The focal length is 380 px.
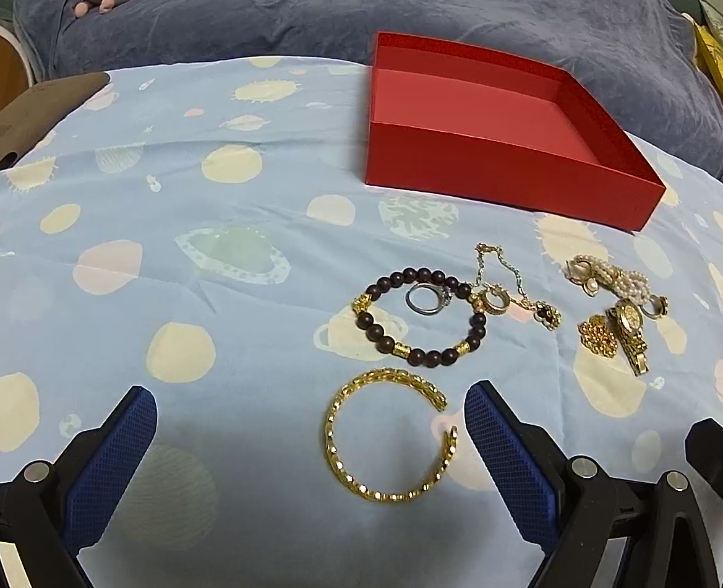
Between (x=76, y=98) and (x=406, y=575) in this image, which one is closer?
(x=406, y=575)

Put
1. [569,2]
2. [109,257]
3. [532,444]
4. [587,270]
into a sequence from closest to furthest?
[532,444] < [109,257] < [587,270] < [569,2]

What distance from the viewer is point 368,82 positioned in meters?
0.37

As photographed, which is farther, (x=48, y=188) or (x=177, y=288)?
(x=48, y=188)

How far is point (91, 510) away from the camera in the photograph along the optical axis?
58 mm

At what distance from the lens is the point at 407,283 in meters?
0.21

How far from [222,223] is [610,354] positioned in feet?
0.81

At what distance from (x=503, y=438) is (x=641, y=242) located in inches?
10.92

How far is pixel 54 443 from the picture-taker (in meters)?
0.13

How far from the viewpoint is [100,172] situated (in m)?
0.24

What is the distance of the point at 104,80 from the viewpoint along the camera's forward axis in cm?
34.5

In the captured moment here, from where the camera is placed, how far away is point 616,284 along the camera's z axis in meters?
0.22

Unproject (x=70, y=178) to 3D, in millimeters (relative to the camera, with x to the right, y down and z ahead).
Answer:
(-236, -95, 237)

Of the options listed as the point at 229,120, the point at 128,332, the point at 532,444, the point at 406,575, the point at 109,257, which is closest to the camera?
the point at 532,444

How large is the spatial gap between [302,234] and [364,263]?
41 millimetres

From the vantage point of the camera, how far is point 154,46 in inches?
27.38

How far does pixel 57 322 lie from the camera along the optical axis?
16.4cm

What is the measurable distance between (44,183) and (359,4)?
0.75 metres

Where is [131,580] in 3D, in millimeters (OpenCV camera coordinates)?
(-87, 117, 100)

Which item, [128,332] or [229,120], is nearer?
[128,332]

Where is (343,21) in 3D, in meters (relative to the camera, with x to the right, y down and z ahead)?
(-0.020, -0.587, 0.680)

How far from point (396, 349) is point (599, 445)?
0.398 feet

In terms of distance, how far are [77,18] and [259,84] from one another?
3.221 feet
